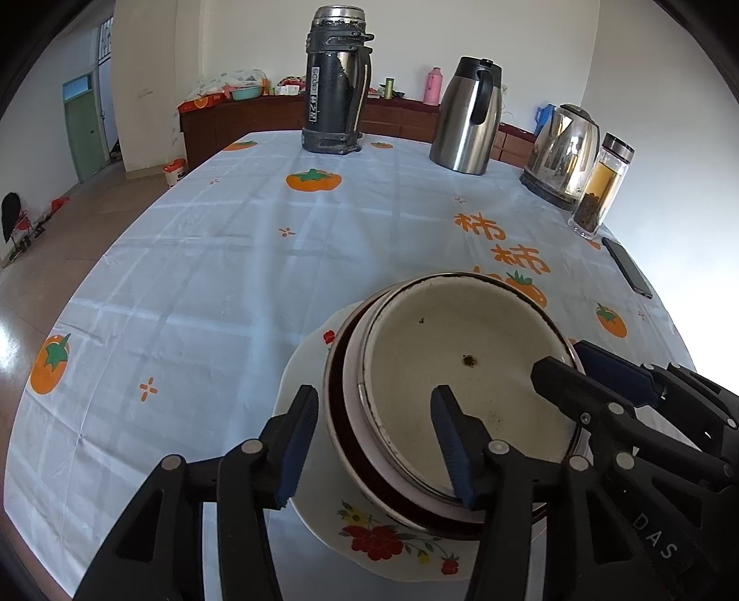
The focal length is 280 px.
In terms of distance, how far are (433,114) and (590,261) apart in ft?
6.34

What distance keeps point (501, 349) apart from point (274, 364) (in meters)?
0.15

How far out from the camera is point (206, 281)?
0.786 ft

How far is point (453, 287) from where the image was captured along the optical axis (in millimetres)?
137

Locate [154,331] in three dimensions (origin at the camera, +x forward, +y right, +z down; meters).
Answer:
(0.196, -0.192, 0.011)

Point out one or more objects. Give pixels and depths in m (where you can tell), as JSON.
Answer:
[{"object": "steel jug", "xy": [469, 116], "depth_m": 0.413}, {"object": "tabletop", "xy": [208, 241], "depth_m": 0.280}, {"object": "dark red band", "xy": [340, 416]}, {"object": "white plate", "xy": [393, 550], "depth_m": 0.095}, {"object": "electric kettle", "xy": [561, 155], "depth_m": 0.442}, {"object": "white bowl", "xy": [462, 361], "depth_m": 0.154}]

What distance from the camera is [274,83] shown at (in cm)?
171.1

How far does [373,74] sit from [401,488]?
2623 mm

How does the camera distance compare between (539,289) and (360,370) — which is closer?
(360,370)

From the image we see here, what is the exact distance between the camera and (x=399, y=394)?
13.5 cm

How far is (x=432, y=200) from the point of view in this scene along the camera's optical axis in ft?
1.28

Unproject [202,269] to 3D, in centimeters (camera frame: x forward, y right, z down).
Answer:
(25.0, -17.4, -5.0)

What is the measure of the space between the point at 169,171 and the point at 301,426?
312.2 centimetres

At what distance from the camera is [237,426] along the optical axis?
0.16 meters

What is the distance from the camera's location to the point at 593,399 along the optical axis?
85 millimetres

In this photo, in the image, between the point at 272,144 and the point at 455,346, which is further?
the point at 272,144

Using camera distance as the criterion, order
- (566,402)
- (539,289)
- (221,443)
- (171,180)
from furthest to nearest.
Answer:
(171,180), (539,289), (221,443), (566,402)

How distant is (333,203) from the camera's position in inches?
13.82
